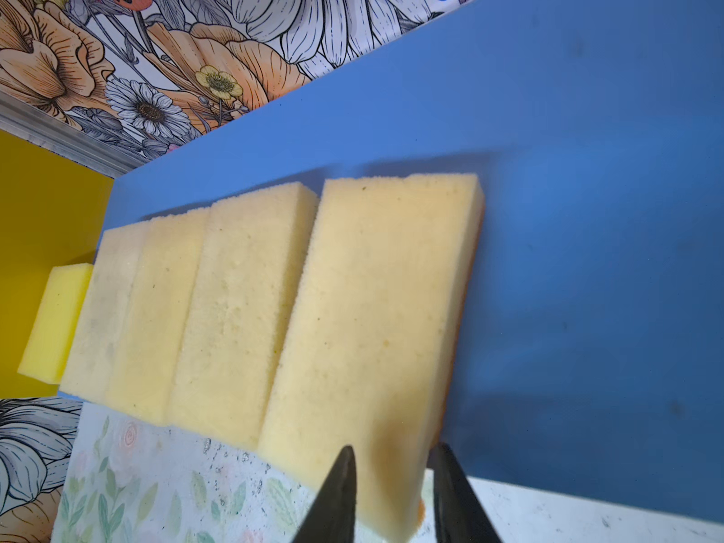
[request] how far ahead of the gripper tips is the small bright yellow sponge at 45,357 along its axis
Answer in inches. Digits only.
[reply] 4.9
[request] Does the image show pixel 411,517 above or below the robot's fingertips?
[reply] below
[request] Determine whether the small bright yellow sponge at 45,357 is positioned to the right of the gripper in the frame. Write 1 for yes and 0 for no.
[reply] 0
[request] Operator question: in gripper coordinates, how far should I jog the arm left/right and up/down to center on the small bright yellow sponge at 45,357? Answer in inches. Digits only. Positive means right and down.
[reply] -10.4, 2.3
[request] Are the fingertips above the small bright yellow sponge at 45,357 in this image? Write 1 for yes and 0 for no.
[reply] 0
